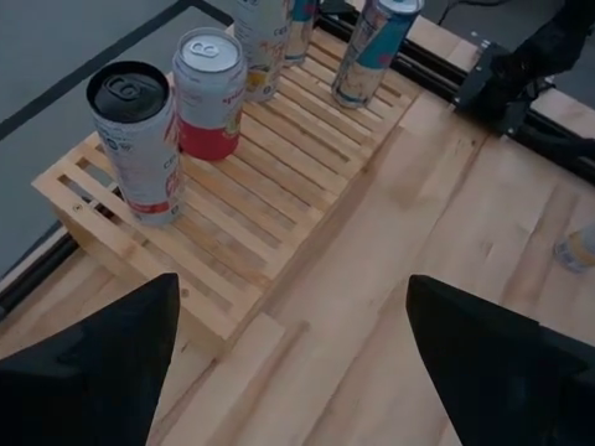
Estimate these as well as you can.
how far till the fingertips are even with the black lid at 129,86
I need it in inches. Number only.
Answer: 8
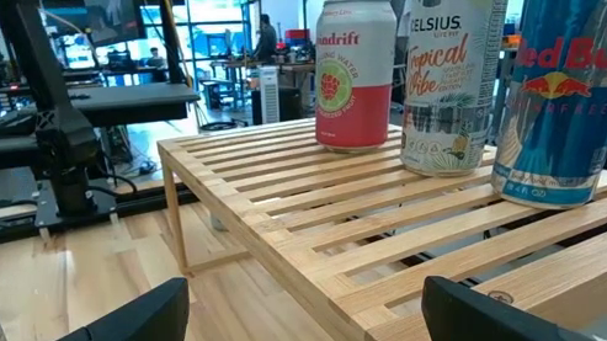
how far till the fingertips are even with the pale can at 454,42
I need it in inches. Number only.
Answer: 7
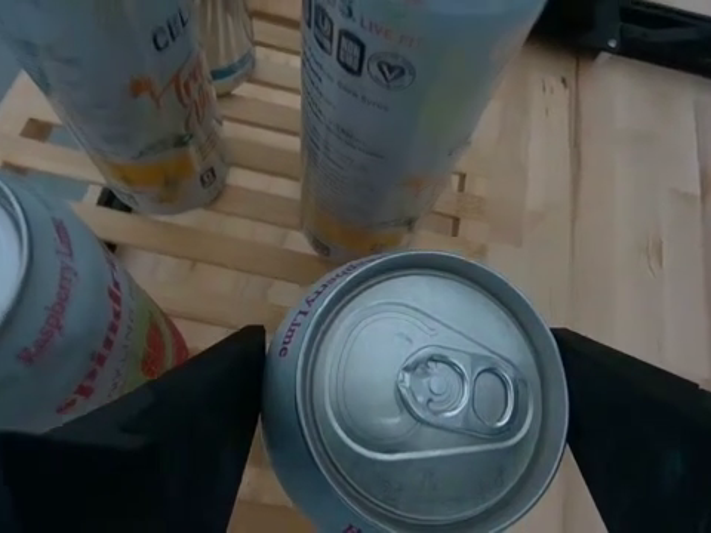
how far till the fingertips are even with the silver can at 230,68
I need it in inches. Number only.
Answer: 6
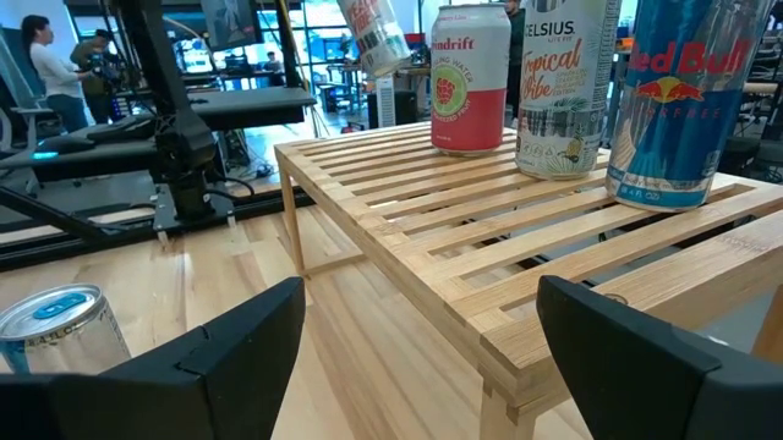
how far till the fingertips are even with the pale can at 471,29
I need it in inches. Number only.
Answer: 10
